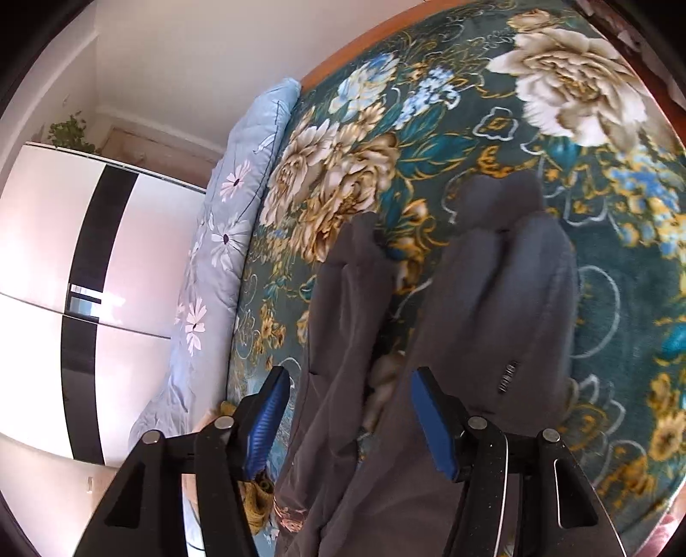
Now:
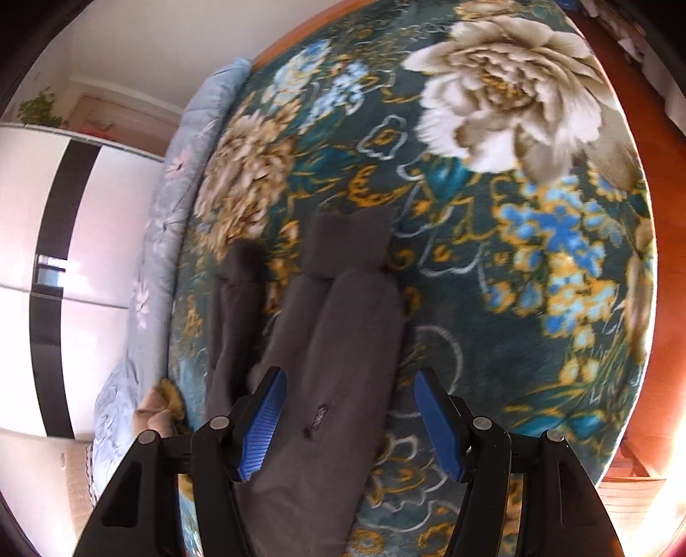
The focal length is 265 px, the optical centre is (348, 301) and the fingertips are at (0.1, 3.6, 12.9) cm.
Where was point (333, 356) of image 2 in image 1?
[525, 302]
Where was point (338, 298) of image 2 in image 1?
[528, 239]
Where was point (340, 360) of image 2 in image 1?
[533, 305]
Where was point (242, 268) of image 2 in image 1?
[373, 243]
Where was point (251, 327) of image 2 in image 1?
[387, 307]
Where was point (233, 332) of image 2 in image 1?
[366, 317]
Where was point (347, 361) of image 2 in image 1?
[542, 304]
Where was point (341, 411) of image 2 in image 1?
[535, 359]
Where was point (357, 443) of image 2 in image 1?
[552, 393]
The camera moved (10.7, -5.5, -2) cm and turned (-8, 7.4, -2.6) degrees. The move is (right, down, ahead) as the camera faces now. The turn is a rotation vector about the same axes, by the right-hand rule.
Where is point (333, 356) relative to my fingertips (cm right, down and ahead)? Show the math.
In image 1: (525, 302)
Lens distortion: too large to triangulate
Depth by eye ≈ 18.1 cm
Right of the camera = (x − centre x) × depth / focal length = (333 − 348) × 18.1 / 265 = -1.0 cm
Down from the camera = (y − centre y) × depth / focal length = (356 − 301) × 18.1 / 265 = 3.8 cm
Offset = (right, down, depth) − fingertips = (-1.0, 3.8, 18.1) − (0.1, 3.6, 12.9) = (-1.1, 0.2, 5.2) cm
Between the fingers? no
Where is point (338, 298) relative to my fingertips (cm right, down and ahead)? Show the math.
In image 1: (528, 239)
Lens distortion: too large to triangulate
Depth by eye ≈ 17.9 cm
Right of the camera = (x − centre x) × depth / focal length = (338 − 348) × 17.9 / 265 = -0.7 cm
Down from the camera = (y − centre y) × depth / focal length = (298 − 301) × 17.9 / 265 = -0.2 cm
Offset = (right, down, depth) − fingertips = (-0.7, -0.2, 17.9) − (0.1, 3.6, 12.9) = (-0.8, -3.8, 5.0) cm
Between the fingers? no
